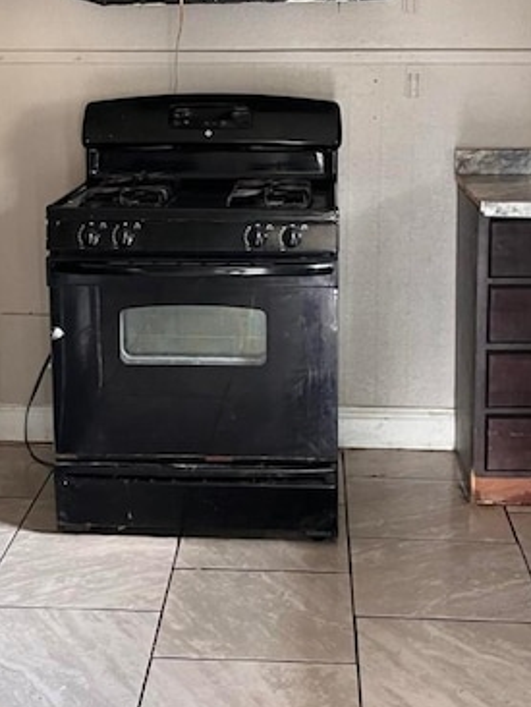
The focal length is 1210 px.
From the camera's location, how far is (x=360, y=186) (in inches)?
142

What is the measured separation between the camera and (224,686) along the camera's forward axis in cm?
255

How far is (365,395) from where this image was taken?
12.5 ft

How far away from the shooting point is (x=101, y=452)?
320cm

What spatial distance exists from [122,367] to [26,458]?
0.78 m

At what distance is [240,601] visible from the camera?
2.91m

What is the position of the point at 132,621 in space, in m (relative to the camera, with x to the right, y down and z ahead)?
(-0.30, 0.60, 2.82)

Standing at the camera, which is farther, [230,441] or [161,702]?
[230,441]

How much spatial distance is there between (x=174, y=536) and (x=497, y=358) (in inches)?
38.1

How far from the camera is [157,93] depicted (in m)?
3.56

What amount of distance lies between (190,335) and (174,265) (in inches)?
7.5

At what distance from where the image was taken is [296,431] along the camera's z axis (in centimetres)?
316

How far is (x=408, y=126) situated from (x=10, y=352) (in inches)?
55.7

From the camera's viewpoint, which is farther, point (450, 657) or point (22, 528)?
point (22, 528)

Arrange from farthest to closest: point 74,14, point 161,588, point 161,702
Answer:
point 74,14
point 161,588
point 161,702

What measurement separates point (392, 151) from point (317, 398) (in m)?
0.87

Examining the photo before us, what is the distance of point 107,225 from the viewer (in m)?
3.06

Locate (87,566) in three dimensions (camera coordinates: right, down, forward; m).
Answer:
(-0.45, 0.53, 3.09)

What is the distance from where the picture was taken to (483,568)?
10.1 ft

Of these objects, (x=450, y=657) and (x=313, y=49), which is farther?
(x=313, y=49)

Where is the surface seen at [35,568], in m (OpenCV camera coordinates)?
(-0.57, 0.53, 3.06)

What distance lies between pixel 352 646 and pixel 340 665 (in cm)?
9

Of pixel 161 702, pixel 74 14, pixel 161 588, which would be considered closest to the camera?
pixel 161 702
